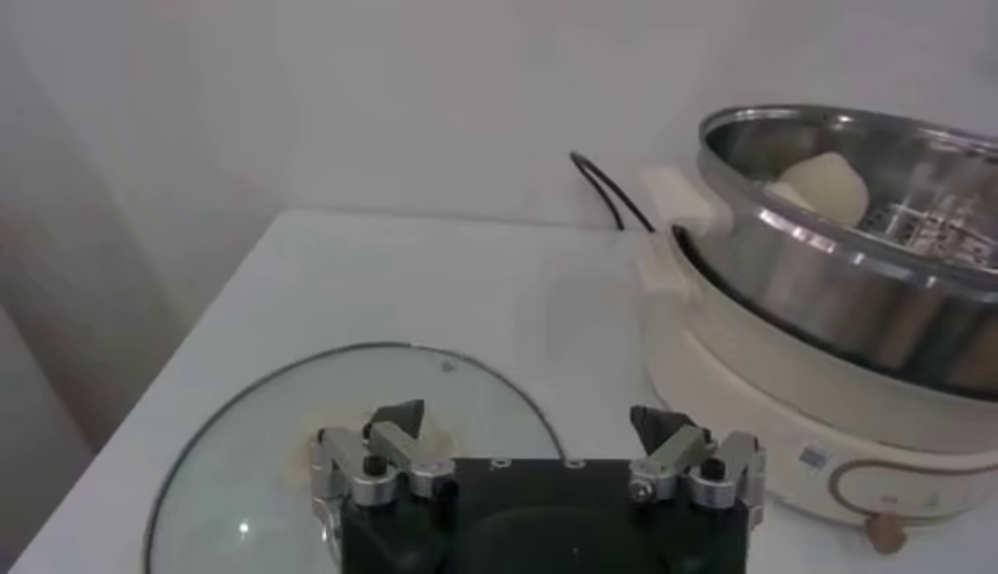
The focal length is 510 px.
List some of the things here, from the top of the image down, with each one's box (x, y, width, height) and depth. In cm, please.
metal steamer pot: [672, 106, 326, 295]; 26.8 cm
black power cord: [569, 151, 86, 81]; 65.6 cm
white electric cooker: [638, 162, 360, 365]; 33.0 cm
glass pot lid: [143, 343, 418, 231]; 34.7 cm

